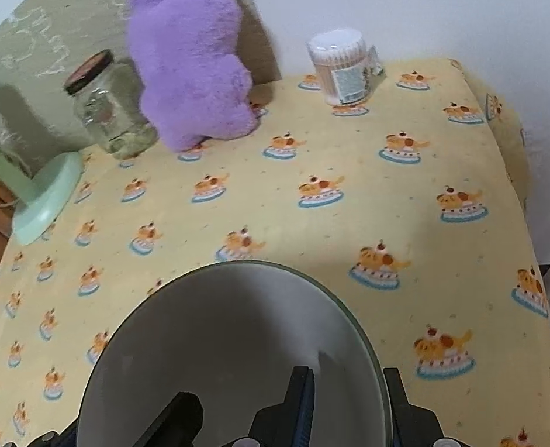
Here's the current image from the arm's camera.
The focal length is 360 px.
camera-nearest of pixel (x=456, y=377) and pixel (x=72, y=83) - pixel (x=456, y=377)
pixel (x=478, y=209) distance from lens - 243 millimetres
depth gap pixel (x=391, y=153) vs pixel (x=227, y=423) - 158 millimetres
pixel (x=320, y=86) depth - 399 millimetres
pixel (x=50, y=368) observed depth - 312 millimetres
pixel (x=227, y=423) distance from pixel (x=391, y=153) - 252 millimetres
